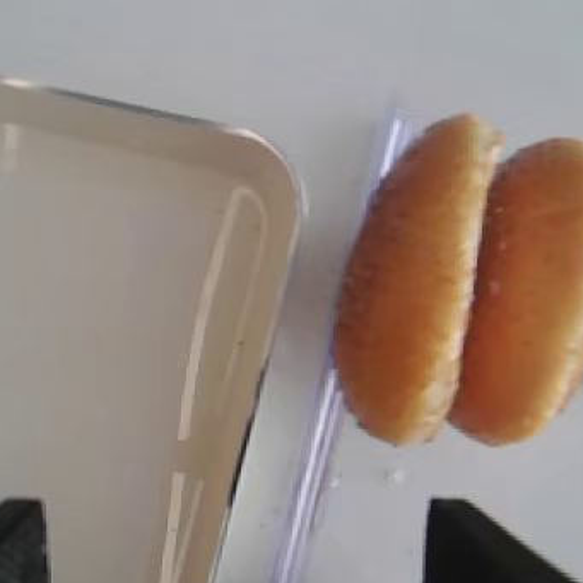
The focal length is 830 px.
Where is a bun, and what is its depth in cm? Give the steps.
Location: (406, 298)
Opposite edges: (381, 437), (436, 124)
Size in the image = sqrt((436 - 381)^2 + (437 - 124)^2) = 318 px
Actual size ≈ 8.4 cm
Distance = focal length * actual size / size in the image = 830 * 8.4 / 318 = 21.9 cm
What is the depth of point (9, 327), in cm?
31.1
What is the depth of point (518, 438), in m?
0.231
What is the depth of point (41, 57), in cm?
31.1
